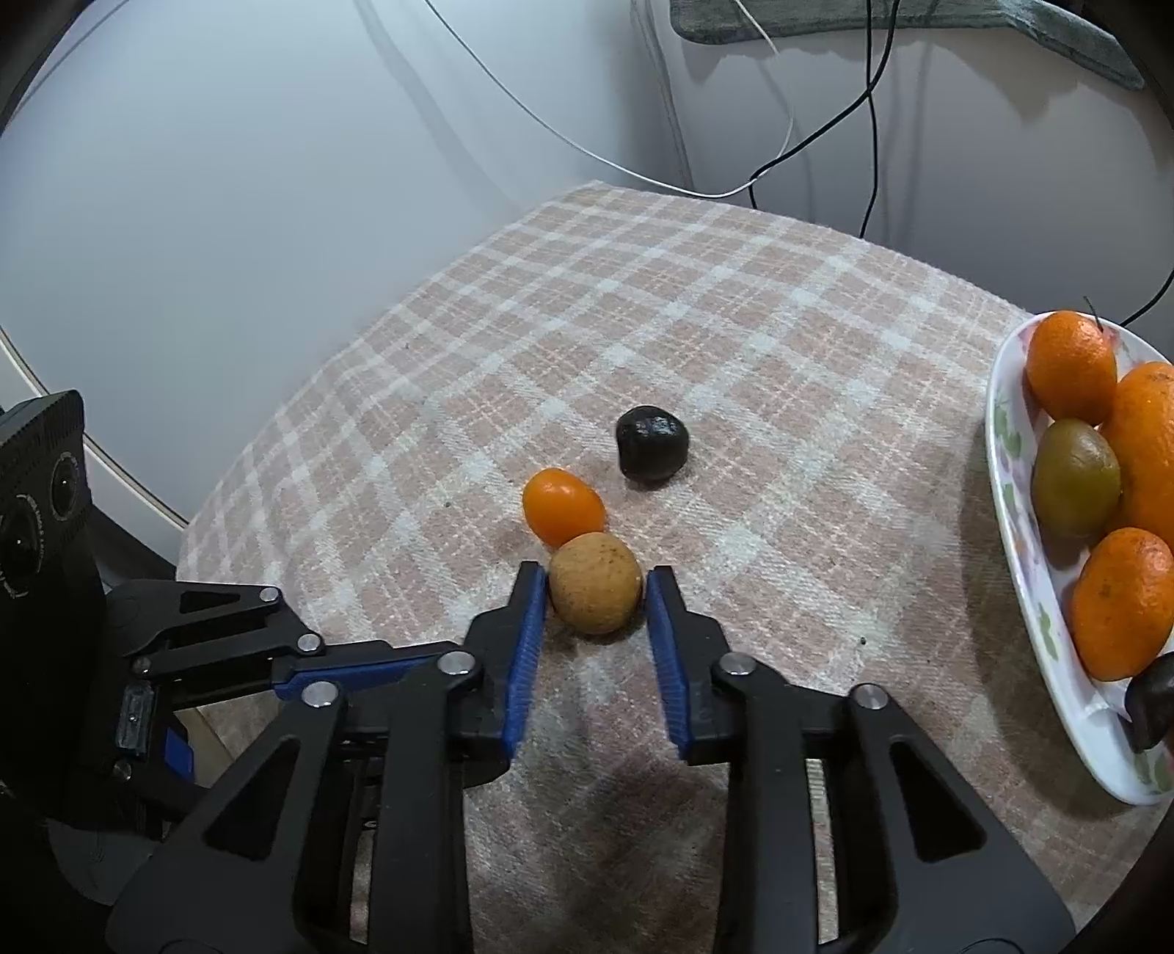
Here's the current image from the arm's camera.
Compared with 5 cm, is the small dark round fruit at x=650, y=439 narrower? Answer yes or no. yes
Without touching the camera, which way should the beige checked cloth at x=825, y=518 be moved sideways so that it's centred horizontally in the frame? left
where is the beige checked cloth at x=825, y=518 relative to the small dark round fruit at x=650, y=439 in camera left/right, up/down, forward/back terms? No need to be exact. 5 cm to the right, 2 cm down, 2 cm back
